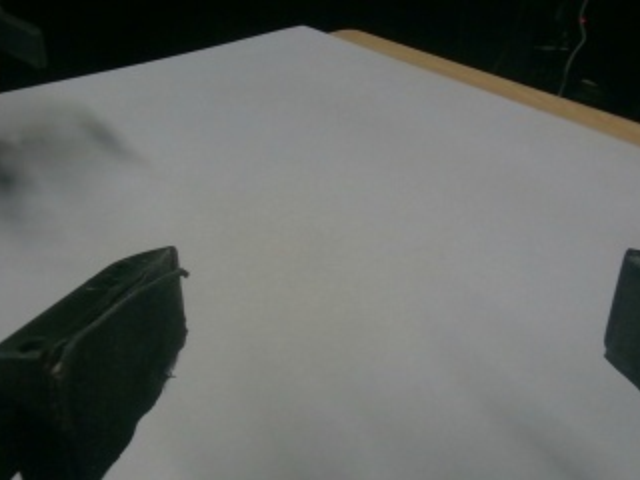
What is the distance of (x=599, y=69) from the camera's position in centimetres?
156.1

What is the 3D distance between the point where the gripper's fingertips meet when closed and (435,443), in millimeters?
117

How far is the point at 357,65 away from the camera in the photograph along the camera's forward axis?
535mm

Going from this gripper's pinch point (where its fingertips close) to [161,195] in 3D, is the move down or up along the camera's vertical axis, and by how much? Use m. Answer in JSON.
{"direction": "up", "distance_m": 0.041}

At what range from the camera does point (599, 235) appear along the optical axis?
284 mm

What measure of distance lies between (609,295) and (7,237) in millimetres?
388

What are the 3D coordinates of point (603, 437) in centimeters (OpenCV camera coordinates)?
(12.6, 8.8, 18.4)

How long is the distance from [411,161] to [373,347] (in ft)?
0.62

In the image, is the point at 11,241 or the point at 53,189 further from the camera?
the point at 53,189

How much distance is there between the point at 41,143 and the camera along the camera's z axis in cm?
40.5

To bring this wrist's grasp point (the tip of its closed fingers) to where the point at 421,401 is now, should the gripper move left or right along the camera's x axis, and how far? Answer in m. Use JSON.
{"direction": "right", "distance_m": 0.031}

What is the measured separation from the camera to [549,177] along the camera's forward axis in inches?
13.35

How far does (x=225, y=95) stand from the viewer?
1.570ft

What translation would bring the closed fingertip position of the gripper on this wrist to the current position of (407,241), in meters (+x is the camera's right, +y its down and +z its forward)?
(0.042, -0.006, 0.177)

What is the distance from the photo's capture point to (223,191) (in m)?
0.34

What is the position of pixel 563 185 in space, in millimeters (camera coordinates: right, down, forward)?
(191, -43, 329)

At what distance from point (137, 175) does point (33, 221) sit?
7.9 cm

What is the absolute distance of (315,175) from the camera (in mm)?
352

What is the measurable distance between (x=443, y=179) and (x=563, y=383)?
0.18 m

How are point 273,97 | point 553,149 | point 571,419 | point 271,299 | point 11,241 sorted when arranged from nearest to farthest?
1. point 571,419
2. point 271,299
3. point 11,241
4. point 553,149
5. point 273,97

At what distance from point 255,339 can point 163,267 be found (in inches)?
6.21

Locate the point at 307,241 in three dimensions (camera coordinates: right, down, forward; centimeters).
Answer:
(-0.8, 0.1, 29.2)

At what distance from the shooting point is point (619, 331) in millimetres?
80

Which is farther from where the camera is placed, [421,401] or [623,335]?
[421,401]

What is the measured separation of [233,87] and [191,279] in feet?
0.98

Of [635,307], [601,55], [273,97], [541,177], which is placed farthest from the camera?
[601,55]

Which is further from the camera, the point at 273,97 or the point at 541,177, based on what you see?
the point at 273,97
